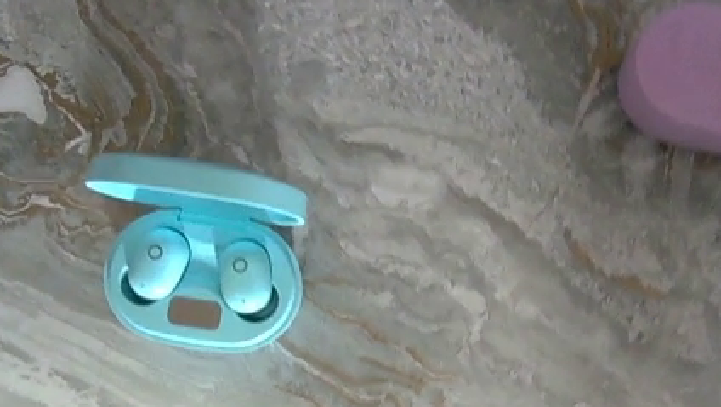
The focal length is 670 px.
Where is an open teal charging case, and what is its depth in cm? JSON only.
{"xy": [201, 264], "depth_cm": 19.9}
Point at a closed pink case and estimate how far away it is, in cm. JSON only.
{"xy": [718, 75], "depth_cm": 19.9}
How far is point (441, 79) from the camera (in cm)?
22.4
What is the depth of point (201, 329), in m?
0.198
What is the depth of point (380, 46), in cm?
22.4
